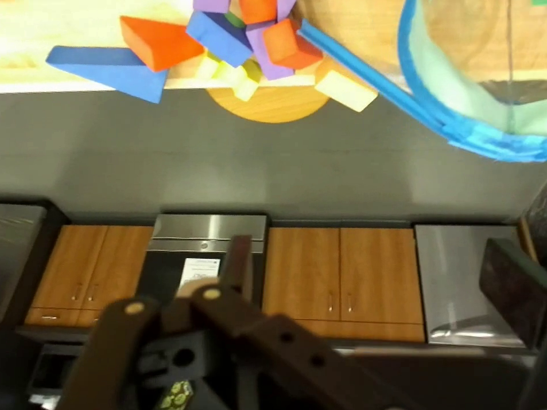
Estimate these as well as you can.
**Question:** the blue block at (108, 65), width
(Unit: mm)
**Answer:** 50mm

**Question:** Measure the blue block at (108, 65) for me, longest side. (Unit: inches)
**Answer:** 5.9in

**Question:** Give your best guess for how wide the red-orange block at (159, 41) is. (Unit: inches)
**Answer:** 2.4in

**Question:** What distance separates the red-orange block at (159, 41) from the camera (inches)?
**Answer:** 19.8in

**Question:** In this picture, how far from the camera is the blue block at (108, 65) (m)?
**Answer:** 0.537m

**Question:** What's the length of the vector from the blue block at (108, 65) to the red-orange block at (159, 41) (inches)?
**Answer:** 3.3in

